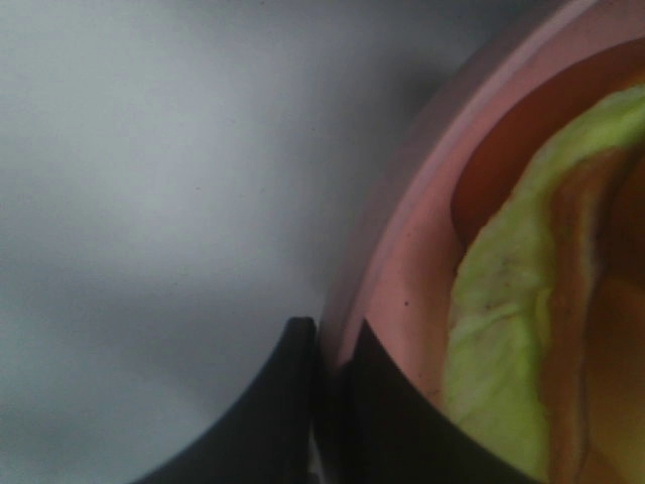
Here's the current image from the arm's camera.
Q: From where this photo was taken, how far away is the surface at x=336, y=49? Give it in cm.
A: 21.0 centimetres
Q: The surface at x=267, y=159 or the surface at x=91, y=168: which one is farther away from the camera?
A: the surface at x=267, y=159
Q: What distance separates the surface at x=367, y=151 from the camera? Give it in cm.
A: 23.1 centimetres
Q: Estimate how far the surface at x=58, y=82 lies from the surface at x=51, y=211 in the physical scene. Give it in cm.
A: 4.4 centimetres
